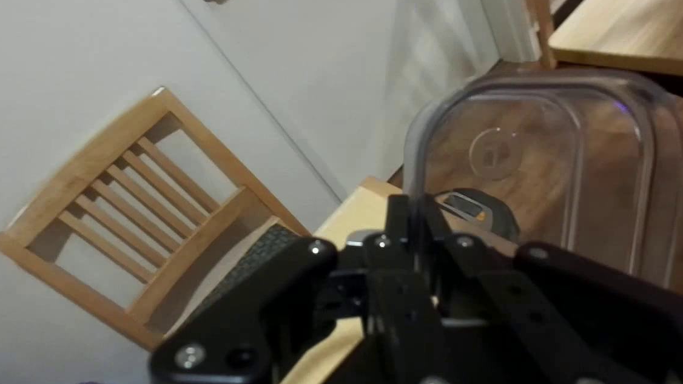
camera distance: pixel (315,212) less than pixel (177,84)?
No
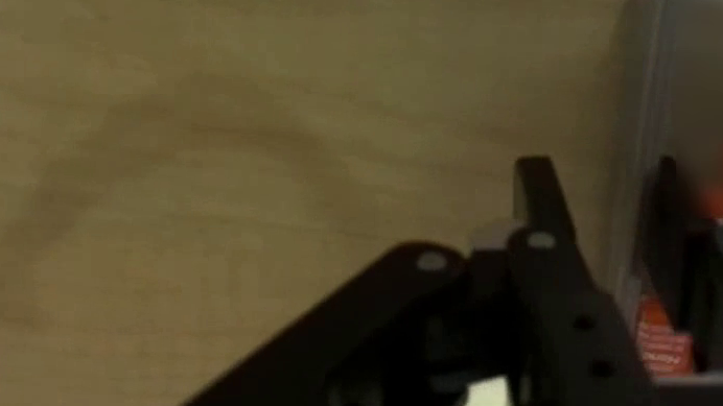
camera distance: pixel (109,384) less than pixel (570,132)?
No
